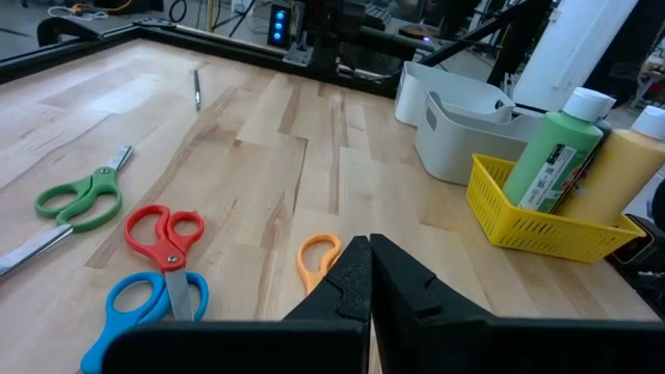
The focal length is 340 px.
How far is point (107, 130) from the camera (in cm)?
36.4
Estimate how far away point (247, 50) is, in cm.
70.8
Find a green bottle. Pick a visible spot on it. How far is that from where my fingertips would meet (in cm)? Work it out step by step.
Where the fingertips would meet: pixel (366, 249), depth ≈ 11.0 cm
Green bottle: pixel (562, 144), depth ≈ 29.1 cm
Ahead = object depth - fingertip depth = 29.1 - 11.0 = 18.1 cm
Right of the fingertips ≈ 18.8 cm
Down from the fingertips ≈ -5.9 cm
Distance = sqrt(ahead^2 + right^2 + down^2) = sqrt(18.1^2 + 18.8^2 + (-5.9)^2) = 26.8 cm
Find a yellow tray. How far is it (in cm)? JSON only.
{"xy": [517, 229], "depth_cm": 33.0}
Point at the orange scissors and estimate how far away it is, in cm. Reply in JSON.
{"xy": [310, 276], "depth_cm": 25.2}
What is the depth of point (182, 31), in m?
0.709
